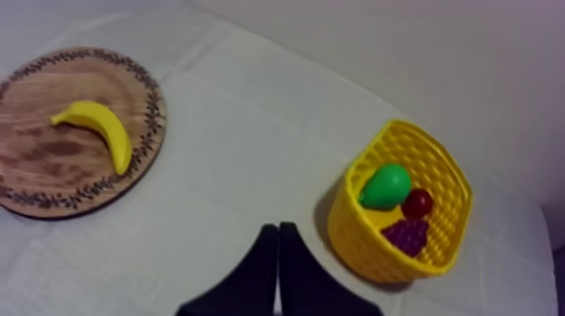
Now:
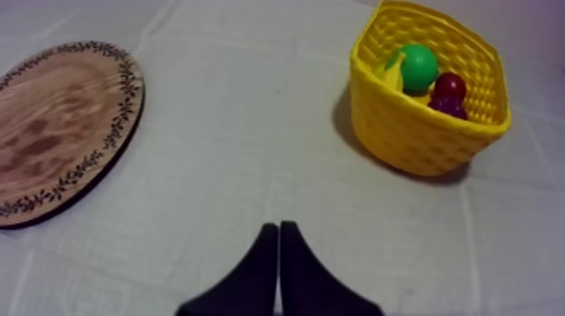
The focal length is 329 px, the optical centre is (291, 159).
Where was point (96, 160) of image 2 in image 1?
[112, 185]
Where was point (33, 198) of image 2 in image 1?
[50, 198]
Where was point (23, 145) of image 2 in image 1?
[46, 141]
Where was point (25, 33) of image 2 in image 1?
[70, 14]
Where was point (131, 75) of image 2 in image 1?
[157, 110]
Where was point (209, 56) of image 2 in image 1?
[229, 115]
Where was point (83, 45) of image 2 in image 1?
[119, 59]
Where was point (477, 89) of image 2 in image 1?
[443, 217]
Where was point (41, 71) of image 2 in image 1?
[77, 67]
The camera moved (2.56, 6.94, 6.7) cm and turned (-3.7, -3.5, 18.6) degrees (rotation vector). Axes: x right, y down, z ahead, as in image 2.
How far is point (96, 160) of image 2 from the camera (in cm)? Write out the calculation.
In image 1: (112, 185)
Lens distortion: too large to triangulate
Depth ~ 28.9 cm
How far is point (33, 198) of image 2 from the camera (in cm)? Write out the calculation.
In image 1: (50, 198)
Lens distortion: too large to triangulate
Depth ~ 25.5 cm
